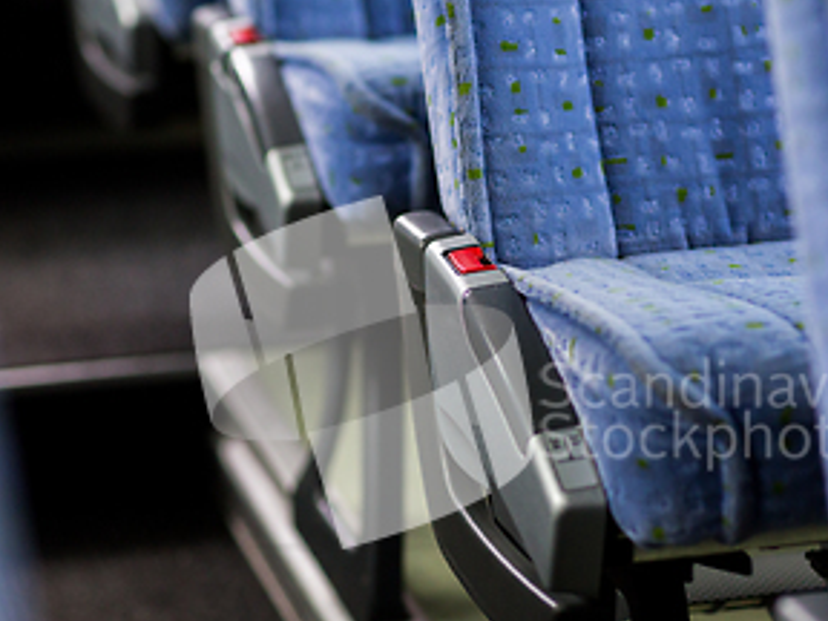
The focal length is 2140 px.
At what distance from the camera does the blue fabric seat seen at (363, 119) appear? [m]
2.74
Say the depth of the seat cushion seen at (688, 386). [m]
1.93
